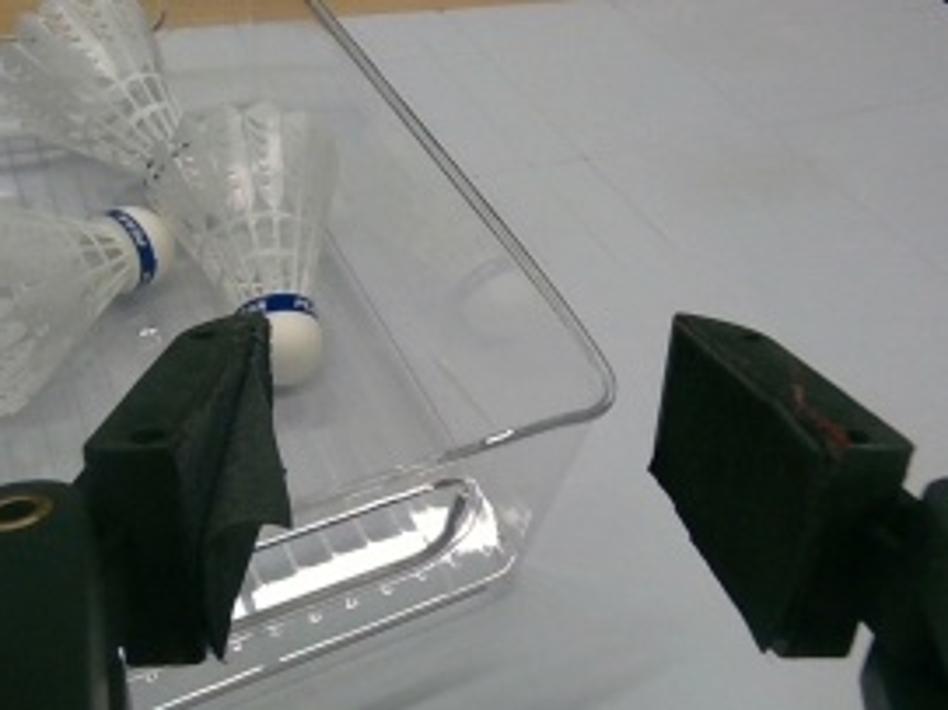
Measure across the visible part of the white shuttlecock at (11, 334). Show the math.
Actual size ≈ 5.7 cm
Edges: (7, 412), (19, 209)
Size in pixels = sqrt((19 - 7)^2 + (412 - 209)^2) = 203 px
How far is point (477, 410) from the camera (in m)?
0.248
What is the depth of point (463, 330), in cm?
27.2
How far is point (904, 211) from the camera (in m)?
0.375
